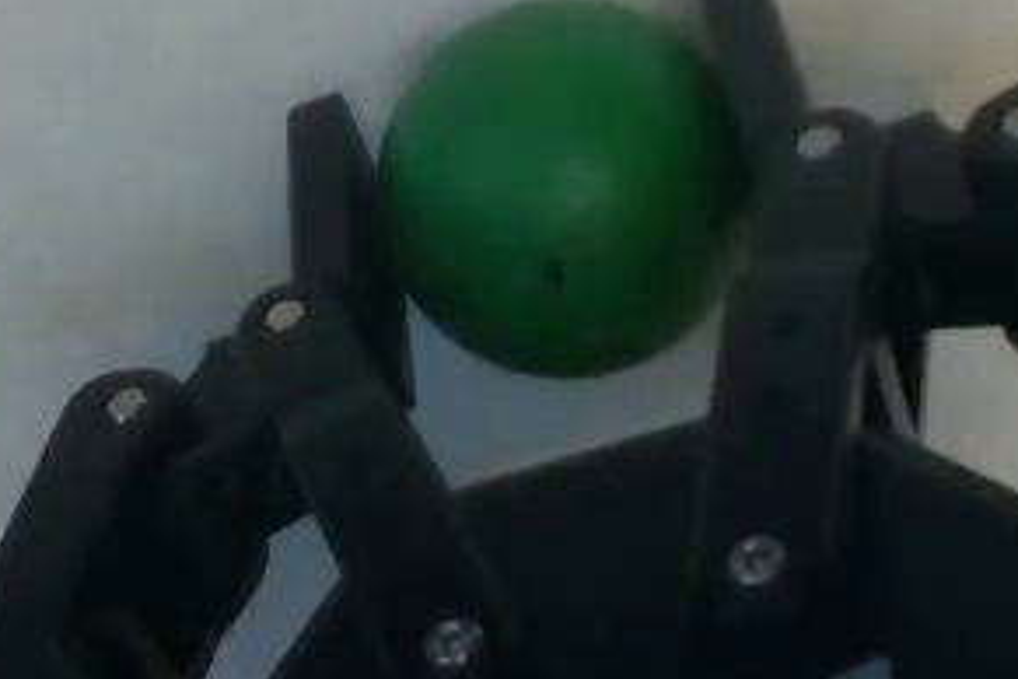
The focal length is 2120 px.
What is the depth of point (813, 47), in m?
0.254
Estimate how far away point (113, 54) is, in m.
0.267
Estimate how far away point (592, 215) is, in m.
0.225
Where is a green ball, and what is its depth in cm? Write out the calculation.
Position in the image: (561, 187)
Edges: (510, 369), (606, 0)
Size in the image = sqrt((606 - 510)**2 + (369 - 0)**2) = 381 px
True size ~ 4.2 cm
Distance from the camera = focal length * true size / size in the image = 2120 * 4.2 / 381 = 23.4 cm
